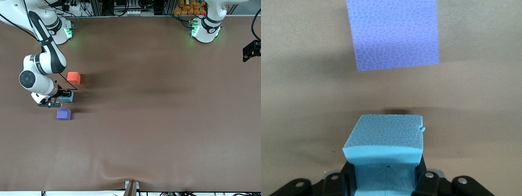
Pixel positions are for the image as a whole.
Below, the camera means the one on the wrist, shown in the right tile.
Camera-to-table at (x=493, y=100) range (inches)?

~7.2 in

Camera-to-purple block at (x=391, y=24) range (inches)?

~5.6 in

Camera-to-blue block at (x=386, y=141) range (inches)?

~5.5 in

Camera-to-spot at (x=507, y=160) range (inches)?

~8.0 in

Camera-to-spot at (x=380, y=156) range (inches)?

~5.4 in

